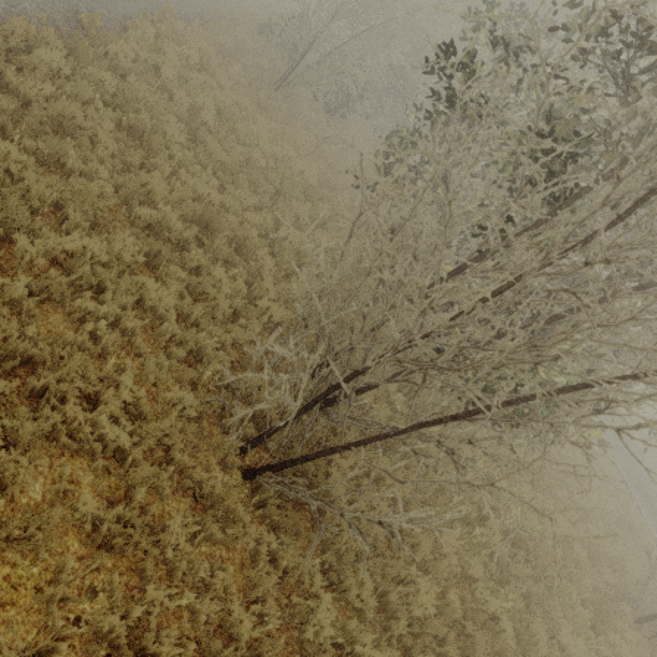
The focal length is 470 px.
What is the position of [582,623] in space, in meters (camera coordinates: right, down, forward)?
(5.53, 6.52, 11.60)

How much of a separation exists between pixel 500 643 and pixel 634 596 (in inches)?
337

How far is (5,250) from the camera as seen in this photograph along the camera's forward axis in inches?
225

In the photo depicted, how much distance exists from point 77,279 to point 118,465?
2.68 meters

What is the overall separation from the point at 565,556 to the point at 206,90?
16417 mm

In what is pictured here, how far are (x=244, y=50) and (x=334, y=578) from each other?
66.5 ft

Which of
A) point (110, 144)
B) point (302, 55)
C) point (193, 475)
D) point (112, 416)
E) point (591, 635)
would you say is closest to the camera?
point (112, 416)

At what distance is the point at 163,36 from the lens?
12.7m

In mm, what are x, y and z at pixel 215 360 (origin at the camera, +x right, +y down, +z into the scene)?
(-1717, 463, 6859)

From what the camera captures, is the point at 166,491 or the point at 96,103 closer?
the point at 166,491

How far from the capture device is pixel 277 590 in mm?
5704

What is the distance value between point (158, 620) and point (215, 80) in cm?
1519

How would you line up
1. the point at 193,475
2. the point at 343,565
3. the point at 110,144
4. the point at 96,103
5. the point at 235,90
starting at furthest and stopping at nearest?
the point at 235,90 > the point at 96,103 > the point at 110,144 > the point at 343,565 > the point at 193,475

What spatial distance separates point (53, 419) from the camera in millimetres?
4608

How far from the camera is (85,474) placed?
4.99 meters

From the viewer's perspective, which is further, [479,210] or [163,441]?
[479,210]

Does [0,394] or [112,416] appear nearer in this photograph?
[0,394]

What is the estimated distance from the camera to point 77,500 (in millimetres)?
4802

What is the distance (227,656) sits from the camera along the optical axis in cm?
496

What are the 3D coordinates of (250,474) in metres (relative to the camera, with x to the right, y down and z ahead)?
(-1.15, 2.04, 6.70)

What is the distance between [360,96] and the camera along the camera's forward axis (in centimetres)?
2433

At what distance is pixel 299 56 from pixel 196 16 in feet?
14.1

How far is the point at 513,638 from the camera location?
9.26 m
